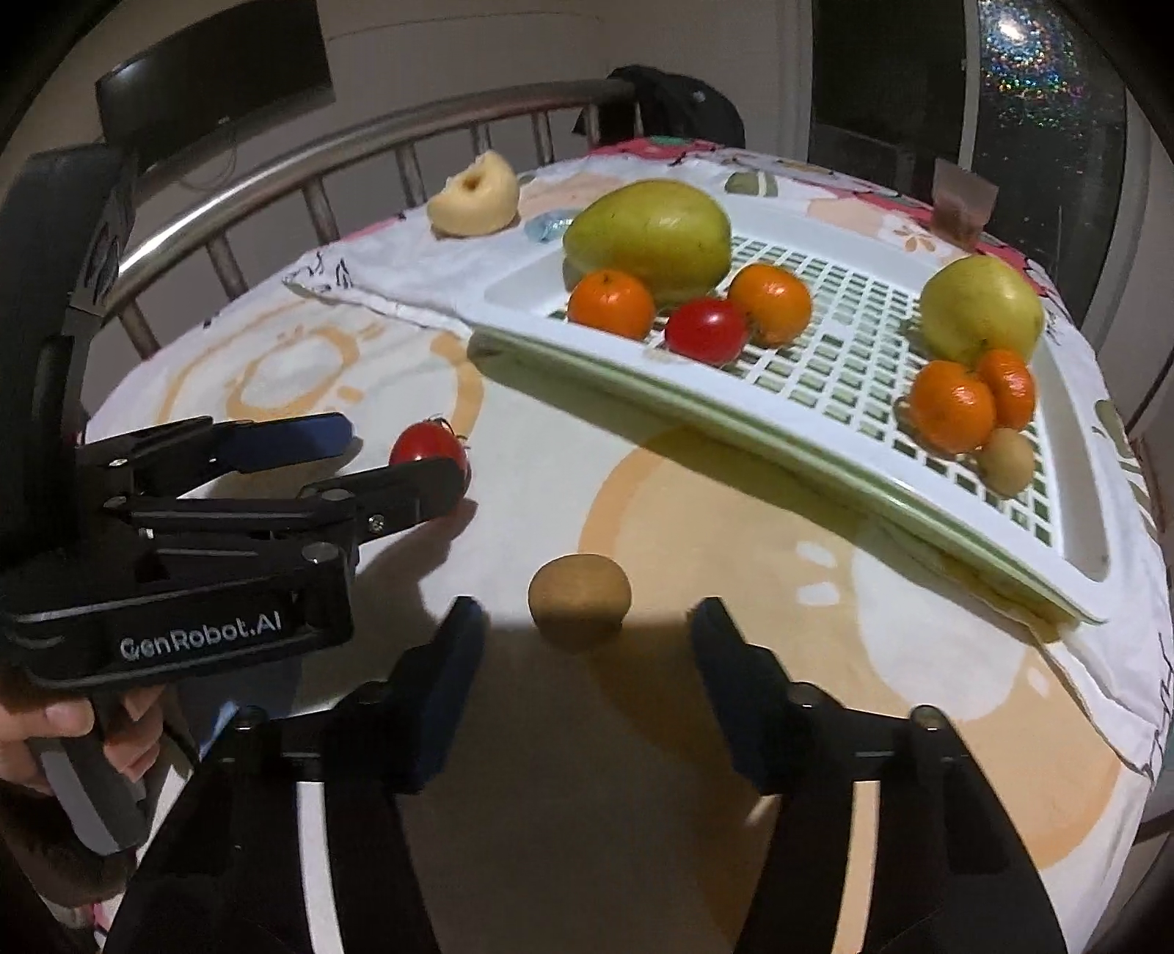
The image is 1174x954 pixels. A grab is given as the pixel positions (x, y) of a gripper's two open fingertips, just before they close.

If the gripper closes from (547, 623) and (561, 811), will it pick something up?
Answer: No

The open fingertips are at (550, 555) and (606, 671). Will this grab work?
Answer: Yes

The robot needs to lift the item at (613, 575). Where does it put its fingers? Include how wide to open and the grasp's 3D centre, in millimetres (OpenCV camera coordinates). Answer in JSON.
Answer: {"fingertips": [[579, 546], [588, 684]], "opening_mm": 44, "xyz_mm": [0, 34, 125]}

